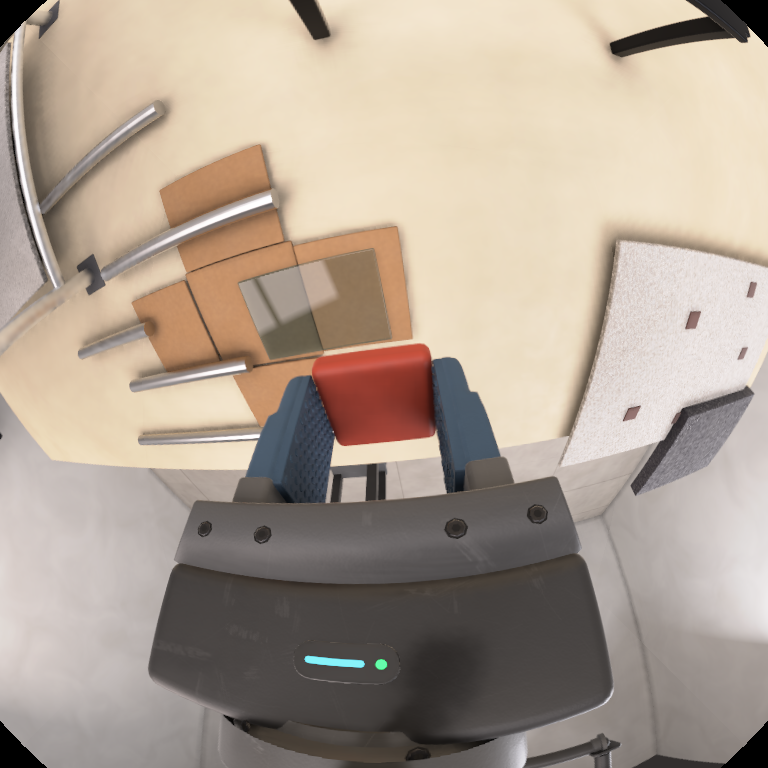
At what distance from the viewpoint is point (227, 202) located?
207mm

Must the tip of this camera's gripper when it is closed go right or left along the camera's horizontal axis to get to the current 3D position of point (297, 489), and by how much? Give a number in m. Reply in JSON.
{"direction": "left", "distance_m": 0.025}

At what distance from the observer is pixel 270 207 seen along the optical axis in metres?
0.20

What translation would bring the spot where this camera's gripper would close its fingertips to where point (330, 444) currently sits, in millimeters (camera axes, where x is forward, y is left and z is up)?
(4, 22, -20)

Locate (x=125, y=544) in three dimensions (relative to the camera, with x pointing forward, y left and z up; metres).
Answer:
(1.360, 1.754, -1.089)

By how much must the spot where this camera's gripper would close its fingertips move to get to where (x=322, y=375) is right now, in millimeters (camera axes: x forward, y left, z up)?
(-13, 21, 11)

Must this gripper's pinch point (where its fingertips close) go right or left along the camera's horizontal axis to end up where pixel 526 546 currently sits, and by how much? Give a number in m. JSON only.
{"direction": "right", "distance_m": 0.031}

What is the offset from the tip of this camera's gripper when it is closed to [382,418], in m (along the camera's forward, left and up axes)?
(0.001, -0.002, -0.007)

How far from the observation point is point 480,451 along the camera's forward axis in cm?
7.9

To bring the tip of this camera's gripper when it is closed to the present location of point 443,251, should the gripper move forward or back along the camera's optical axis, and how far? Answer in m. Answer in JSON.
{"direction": "forward", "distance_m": 0.115}

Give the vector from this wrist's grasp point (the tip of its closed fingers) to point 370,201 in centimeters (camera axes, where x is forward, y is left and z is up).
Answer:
(8.8, 0.9, 15.5)

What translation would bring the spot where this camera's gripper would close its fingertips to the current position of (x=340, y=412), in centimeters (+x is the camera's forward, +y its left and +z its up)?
(-0.1, 1.6, -0.5)

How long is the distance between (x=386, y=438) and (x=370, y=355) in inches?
1.69

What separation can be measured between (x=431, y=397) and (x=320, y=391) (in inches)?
1.79

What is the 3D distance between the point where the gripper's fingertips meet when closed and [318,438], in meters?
0.03

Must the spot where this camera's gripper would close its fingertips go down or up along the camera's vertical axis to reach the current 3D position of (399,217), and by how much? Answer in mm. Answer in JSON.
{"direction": "up", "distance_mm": 145}

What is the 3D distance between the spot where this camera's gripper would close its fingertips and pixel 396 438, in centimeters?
2.1

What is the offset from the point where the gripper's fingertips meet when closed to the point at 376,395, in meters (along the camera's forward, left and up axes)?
(-0.007, 0.001, 0.003)

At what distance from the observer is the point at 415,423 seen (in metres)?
0.13

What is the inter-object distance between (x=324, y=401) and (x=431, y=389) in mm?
44
